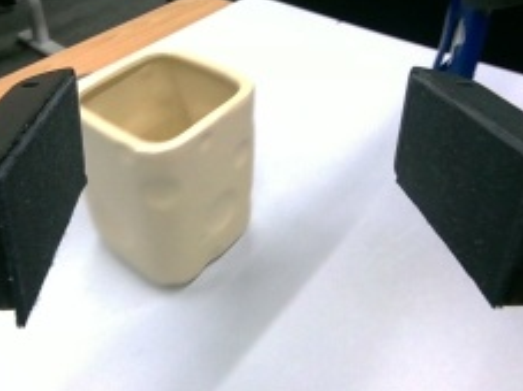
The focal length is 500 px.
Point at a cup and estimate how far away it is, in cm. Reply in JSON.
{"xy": [173, 162], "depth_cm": 22.9}
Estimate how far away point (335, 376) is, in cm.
24.4
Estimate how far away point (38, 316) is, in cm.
28.2
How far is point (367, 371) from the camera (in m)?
0.245
